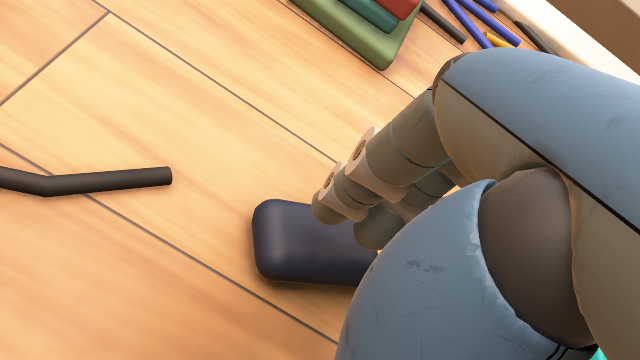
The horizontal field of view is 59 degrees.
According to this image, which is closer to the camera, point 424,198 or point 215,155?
point 424,198

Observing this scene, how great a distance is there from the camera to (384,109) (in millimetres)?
512

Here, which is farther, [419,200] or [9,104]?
[9,104]

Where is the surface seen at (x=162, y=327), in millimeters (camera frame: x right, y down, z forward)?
(-85, 79, 301)

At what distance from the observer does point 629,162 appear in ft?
0.319

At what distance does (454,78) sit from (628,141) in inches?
3.15

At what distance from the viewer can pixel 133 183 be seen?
13.03 inches

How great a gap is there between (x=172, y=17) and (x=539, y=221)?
15.14 inches

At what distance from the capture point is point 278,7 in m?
0.512

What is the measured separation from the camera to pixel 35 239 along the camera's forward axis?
29.1cm

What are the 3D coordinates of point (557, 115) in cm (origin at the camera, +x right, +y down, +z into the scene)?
(5.2, -1.4, 12.2)

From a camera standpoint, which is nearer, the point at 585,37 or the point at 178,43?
the point at 178,43

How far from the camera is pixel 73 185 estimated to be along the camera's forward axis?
31.0cm

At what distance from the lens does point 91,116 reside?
1.142ft

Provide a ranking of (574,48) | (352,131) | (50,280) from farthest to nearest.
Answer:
(574,48) → (352,131) → (50,280)

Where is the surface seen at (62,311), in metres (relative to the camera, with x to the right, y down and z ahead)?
(-0.128, 0.066, 0.279)

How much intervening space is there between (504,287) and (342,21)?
17.35 inches

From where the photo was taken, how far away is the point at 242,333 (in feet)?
1.059

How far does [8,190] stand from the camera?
0.298 meters

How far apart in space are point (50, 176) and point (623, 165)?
0.947ft

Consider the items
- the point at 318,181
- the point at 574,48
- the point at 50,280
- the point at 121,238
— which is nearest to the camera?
the point at 50,280

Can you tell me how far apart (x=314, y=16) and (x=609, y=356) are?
469 mm

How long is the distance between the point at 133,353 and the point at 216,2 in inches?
11.83
